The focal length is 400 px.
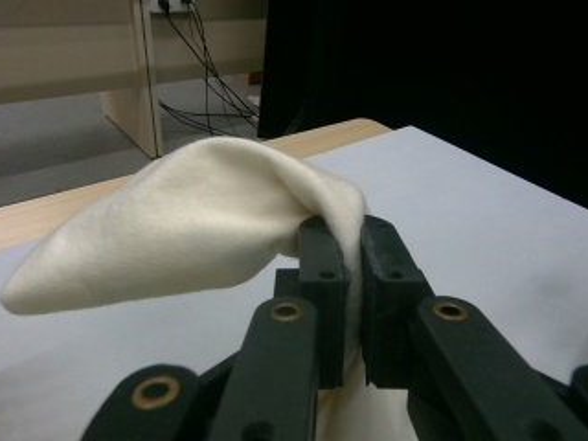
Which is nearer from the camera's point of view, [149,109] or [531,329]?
[531,329]

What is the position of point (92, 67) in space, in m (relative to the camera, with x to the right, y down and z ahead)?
(-0.742, -0.567, 1.496)

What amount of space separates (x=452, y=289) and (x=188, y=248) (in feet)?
0.99

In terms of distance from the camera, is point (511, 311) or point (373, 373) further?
point (511, 311)

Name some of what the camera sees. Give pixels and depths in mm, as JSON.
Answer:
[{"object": "cloth", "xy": [199, 221], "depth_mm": 111}]

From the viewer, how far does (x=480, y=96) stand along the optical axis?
100.2 centimetres

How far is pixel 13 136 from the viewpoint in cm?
188.7

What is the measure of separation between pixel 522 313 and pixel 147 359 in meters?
0.30

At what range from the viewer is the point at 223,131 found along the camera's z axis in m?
1.99

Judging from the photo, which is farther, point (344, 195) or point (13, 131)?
point (13, 131)

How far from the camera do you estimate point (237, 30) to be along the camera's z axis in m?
1.71

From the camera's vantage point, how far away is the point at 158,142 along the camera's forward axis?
70.61 inches

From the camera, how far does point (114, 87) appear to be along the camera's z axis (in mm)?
1587

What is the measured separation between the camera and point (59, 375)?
256mm

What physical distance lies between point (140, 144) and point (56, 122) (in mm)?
534

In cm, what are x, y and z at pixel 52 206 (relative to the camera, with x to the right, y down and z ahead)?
(-25.4, -1.5, 42.7)

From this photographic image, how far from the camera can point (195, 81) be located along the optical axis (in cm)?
251.1

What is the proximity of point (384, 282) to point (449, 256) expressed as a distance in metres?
0.34
